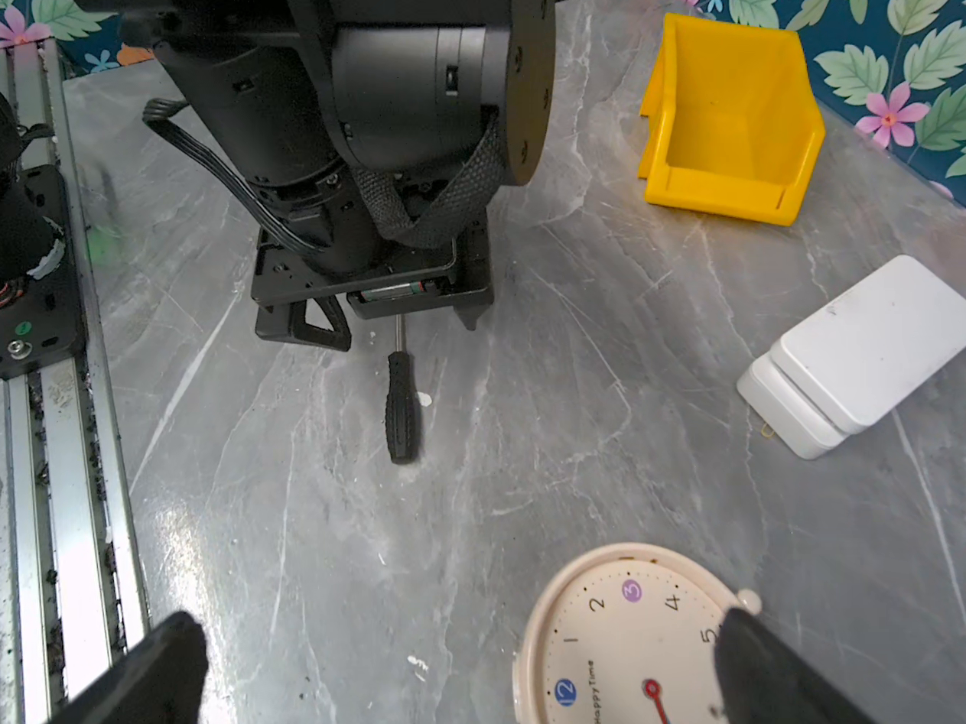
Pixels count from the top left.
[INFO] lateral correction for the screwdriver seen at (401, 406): left
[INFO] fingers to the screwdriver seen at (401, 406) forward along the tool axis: 22.5 cm
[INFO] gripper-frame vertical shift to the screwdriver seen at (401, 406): 10.1 cm down
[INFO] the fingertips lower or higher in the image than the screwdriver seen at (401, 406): lower
